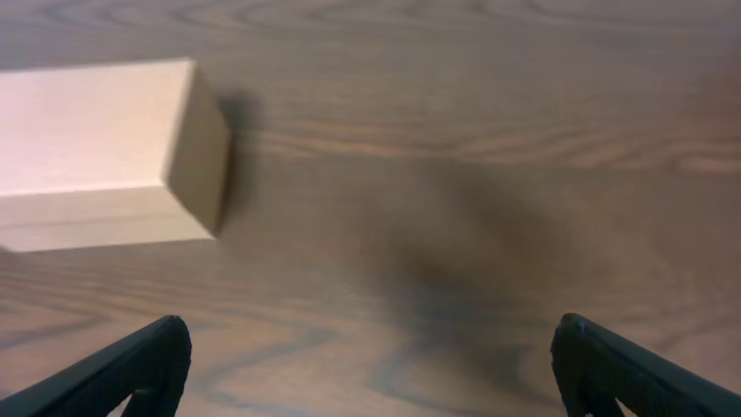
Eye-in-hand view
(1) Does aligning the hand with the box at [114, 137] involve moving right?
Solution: no
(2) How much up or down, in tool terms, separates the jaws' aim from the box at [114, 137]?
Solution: 0.1 cm up
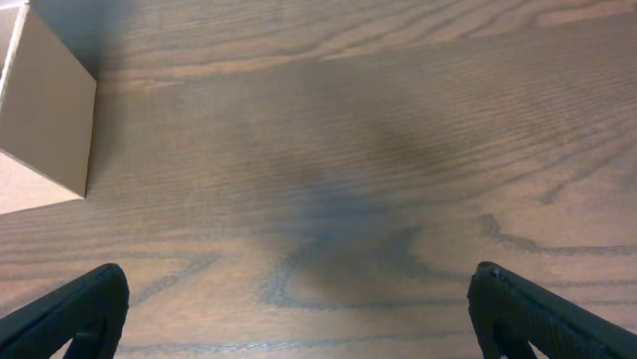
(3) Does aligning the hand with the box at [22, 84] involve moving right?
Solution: no
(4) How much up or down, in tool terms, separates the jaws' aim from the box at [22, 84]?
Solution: 1.6 cm up
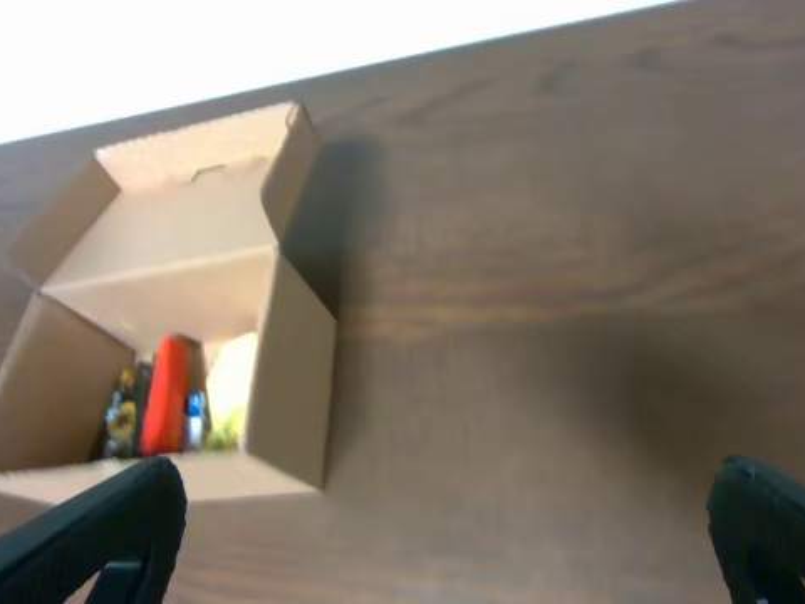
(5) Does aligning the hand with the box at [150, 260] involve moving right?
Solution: no
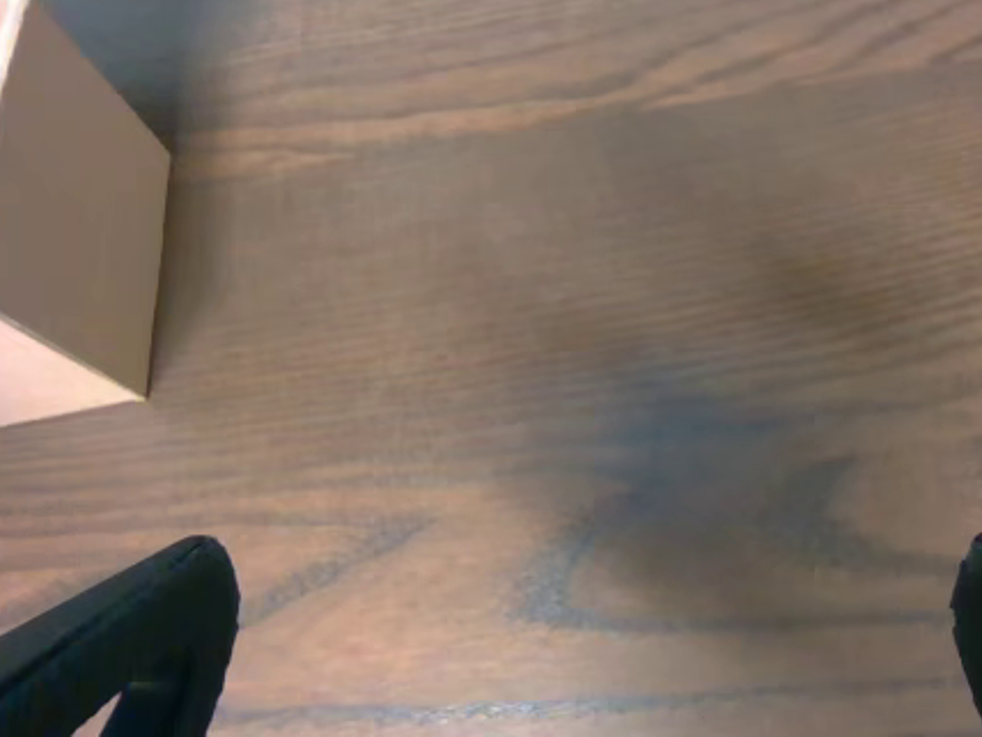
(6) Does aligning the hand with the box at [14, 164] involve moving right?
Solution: no
